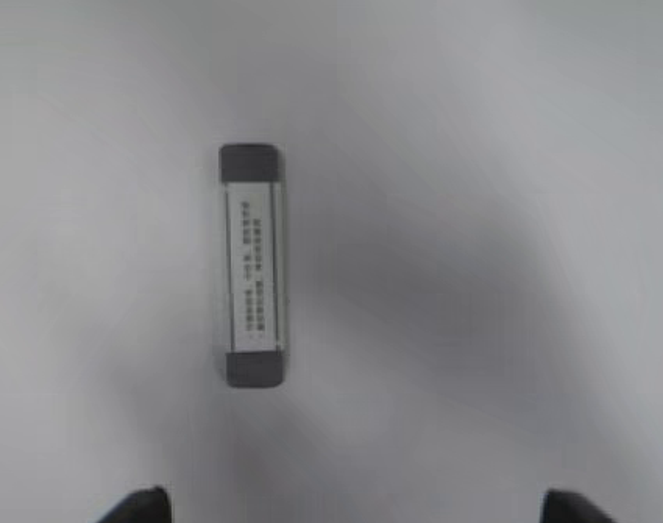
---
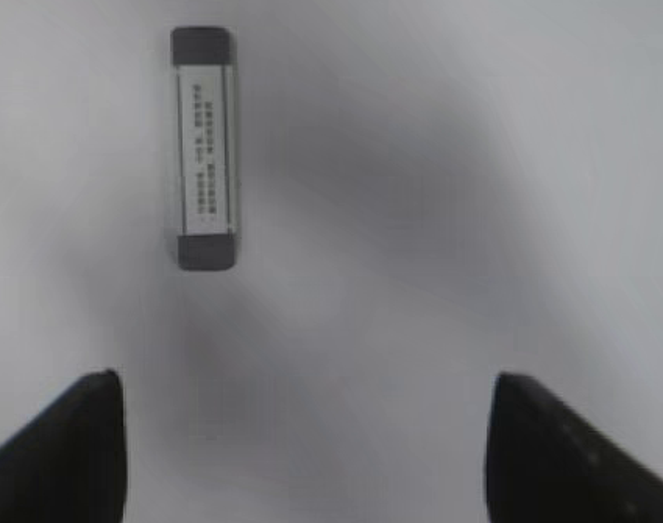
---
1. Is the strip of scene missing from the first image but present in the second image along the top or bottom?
Bottom.
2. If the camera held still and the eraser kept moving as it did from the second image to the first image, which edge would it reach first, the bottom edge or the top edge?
The bottom edge.
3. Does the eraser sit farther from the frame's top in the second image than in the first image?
No.
